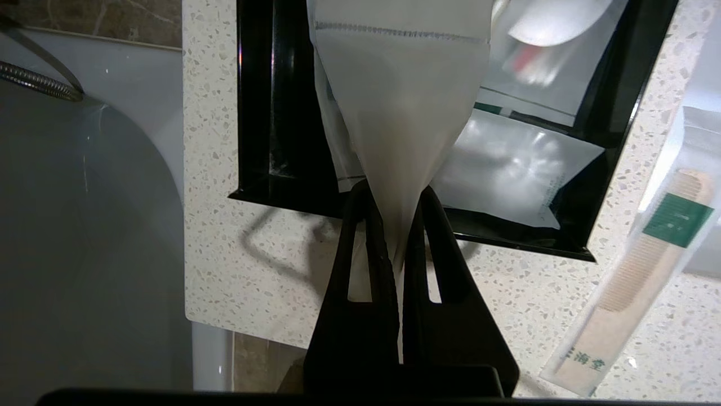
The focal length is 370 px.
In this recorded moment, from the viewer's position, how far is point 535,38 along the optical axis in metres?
0.184

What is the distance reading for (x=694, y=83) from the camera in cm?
20.6

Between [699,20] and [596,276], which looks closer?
[699,20]

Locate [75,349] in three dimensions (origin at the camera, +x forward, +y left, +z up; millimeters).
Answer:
(1097, 862, -432)

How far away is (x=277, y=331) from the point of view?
0.306 metres

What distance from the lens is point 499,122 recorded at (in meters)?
0.197

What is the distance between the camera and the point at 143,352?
3.551ft

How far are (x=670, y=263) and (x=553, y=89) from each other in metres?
0.141

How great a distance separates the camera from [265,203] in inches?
8.57

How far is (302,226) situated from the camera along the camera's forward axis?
0.274m

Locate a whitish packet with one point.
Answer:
(403, 111)

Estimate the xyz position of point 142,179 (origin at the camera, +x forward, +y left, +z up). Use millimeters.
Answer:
(919, 549, 69)

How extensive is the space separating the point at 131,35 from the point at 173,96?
11.8 cm

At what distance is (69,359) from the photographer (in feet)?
3.620

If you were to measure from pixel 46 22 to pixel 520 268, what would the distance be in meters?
0.710

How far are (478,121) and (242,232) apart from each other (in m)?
0.189

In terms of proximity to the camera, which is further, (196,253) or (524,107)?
(196,253)

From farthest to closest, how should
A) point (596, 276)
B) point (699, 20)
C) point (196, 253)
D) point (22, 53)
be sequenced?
1. point (22, 53)
2. point (196, 253)
3. point (596, 276)
4. point (699, 20)
